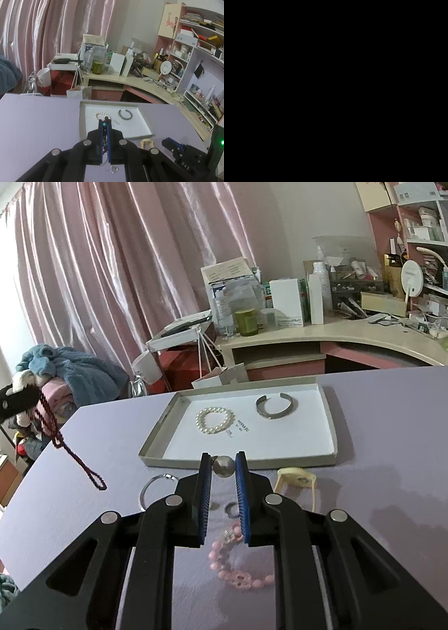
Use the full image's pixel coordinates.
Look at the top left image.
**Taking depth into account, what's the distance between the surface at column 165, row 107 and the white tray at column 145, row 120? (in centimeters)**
It comes to 29.4 cm.

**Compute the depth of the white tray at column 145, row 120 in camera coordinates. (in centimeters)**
Maybe 44.8 cm.

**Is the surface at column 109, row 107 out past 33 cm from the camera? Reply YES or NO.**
YES

